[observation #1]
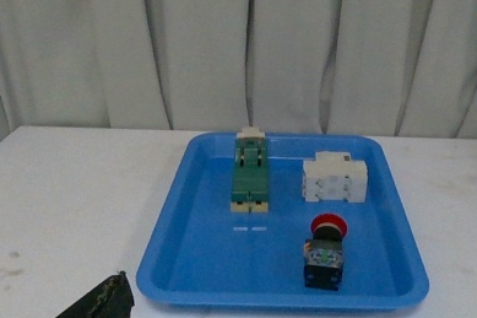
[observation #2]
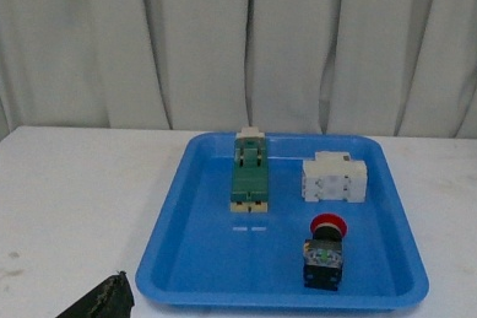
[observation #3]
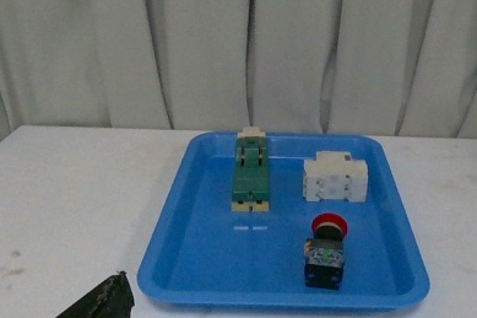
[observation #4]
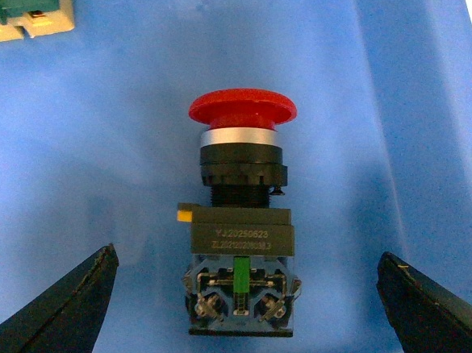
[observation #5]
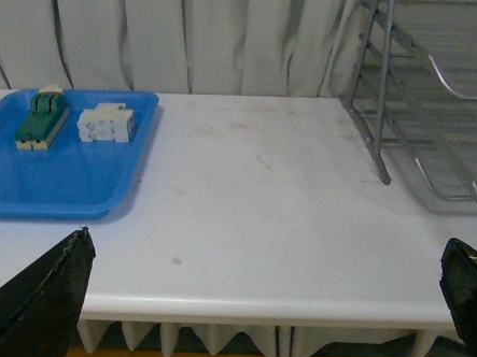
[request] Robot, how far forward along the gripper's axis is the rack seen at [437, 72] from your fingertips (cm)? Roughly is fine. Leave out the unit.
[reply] 35
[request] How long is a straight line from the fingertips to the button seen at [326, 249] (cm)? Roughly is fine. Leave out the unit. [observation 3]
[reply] 37
